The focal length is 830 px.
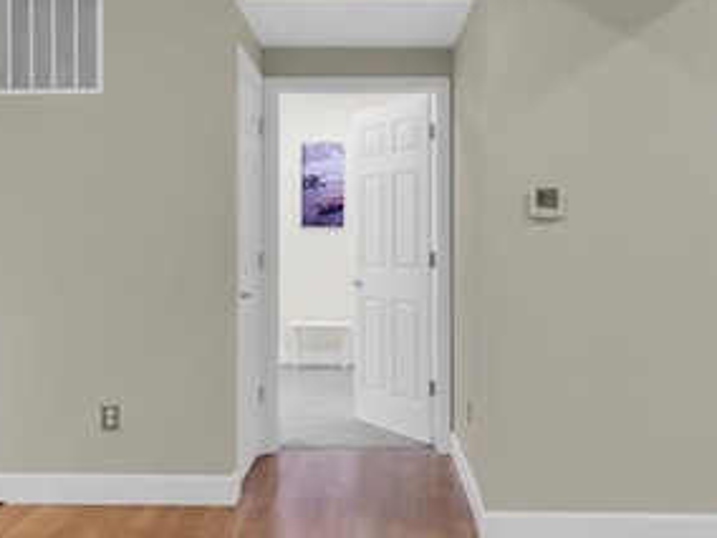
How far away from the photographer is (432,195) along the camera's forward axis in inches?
189

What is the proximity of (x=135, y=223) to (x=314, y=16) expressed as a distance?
1339 mm

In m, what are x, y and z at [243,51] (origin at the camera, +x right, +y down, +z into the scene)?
(-0.57, -1.09, 4.09)

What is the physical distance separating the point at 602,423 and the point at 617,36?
5.11 feet

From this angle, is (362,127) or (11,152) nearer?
(11,152)

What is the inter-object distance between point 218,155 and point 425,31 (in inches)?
52.7

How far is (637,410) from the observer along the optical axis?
11.1 ft

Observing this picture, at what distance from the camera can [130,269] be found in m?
3.86

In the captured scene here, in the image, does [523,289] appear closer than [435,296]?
Yes

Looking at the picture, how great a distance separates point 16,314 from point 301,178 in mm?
4123

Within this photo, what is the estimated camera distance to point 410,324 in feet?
16.5

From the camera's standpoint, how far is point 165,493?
3.90m

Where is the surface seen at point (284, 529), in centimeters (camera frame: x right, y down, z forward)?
(-32, 110, 359)

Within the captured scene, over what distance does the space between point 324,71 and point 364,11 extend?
2.42 ft

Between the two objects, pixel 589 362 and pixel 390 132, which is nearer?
pixel 589 362

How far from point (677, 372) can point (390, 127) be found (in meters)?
2.48

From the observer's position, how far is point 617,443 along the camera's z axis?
3.41m

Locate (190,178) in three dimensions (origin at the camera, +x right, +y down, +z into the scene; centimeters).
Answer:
(-78, -43, 384)

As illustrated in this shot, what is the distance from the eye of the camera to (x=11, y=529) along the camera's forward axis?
357 cm

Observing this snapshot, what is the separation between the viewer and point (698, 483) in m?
3.40

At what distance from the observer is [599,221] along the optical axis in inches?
132
